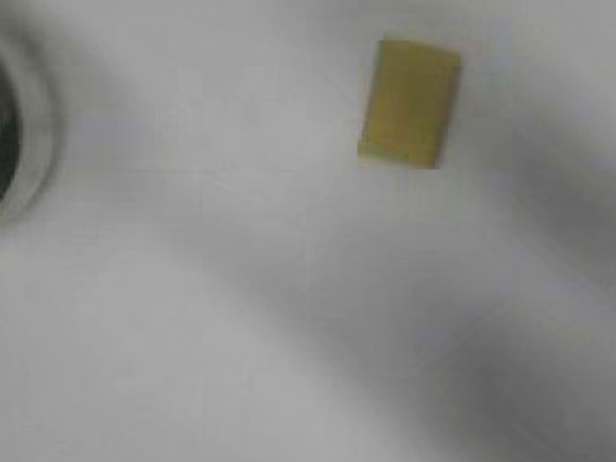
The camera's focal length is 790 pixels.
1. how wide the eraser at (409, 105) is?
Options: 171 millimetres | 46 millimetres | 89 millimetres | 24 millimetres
24 millimetres
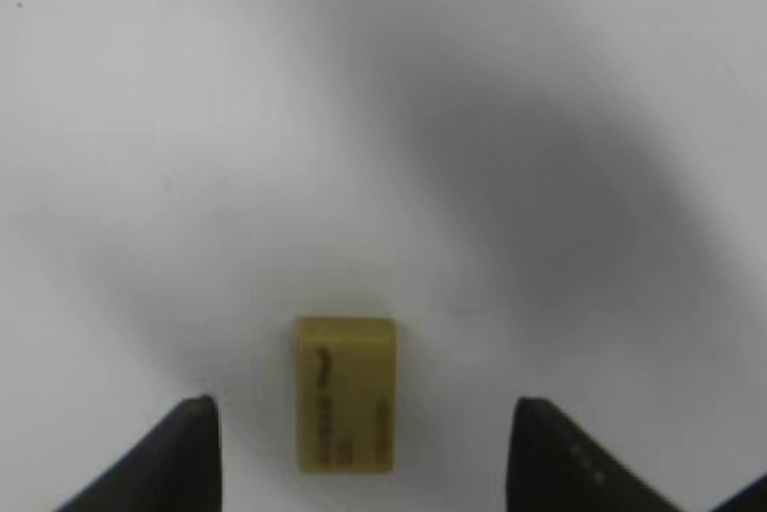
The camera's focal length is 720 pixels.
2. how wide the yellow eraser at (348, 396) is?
21 millimetres
